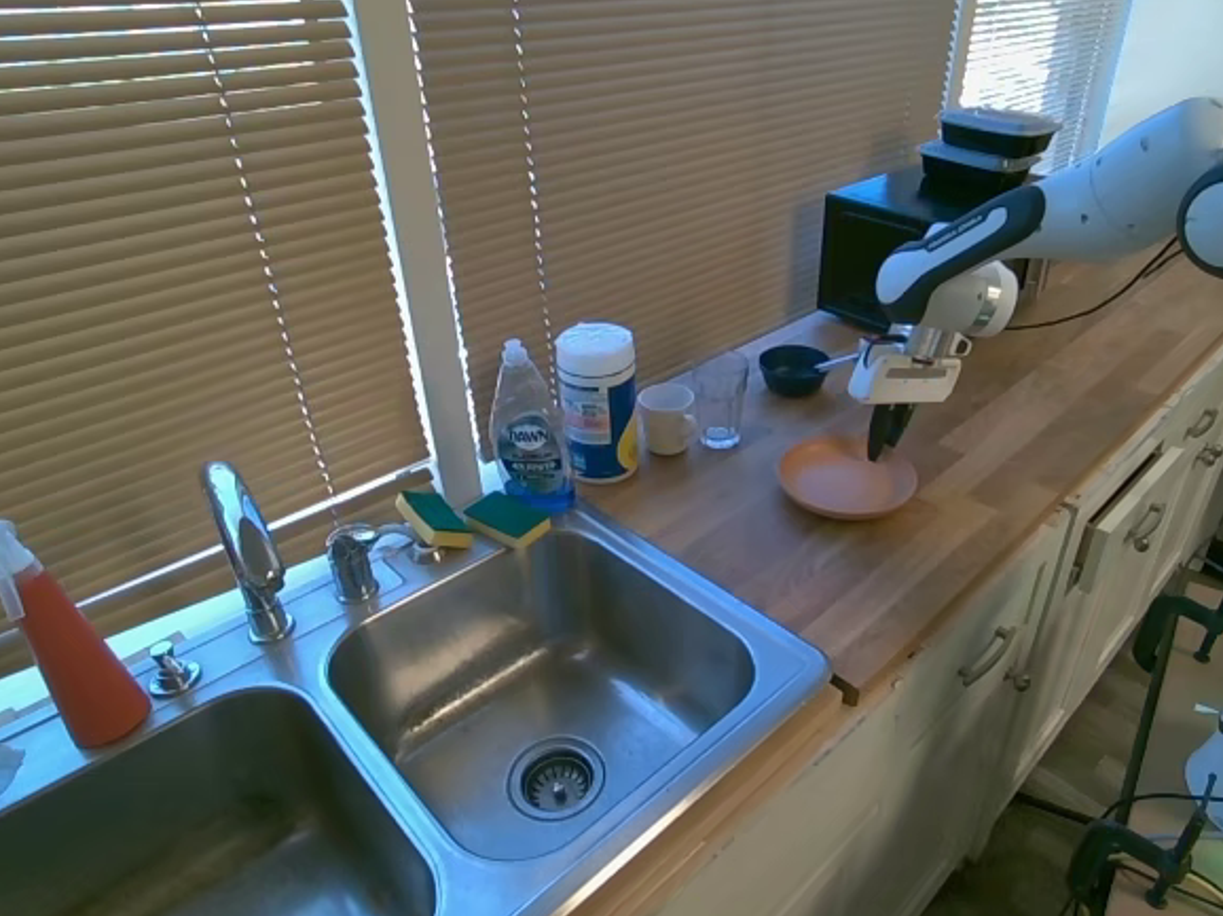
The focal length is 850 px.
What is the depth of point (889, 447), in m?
1.242
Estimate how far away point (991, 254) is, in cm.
90.9
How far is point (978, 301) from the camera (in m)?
1.023
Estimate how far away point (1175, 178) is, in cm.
75.4
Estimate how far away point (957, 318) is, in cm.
103.2
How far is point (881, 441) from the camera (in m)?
1.216
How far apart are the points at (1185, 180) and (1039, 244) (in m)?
0.146
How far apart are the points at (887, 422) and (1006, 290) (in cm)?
25.6
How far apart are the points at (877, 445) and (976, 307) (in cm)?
26.9
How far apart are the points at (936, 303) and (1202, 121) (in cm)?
33.3
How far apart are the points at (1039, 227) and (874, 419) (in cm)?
41.0
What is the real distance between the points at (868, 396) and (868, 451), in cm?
12.5
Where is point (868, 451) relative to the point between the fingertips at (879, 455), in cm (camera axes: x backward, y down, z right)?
0.9, -0.6, -1.8
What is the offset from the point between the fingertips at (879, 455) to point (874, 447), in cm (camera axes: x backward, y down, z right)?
2.1, -1.3, -1.1
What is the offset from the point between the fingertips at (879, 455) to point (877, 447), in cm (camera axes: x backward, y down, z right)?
2.5, -1.3, -0.9
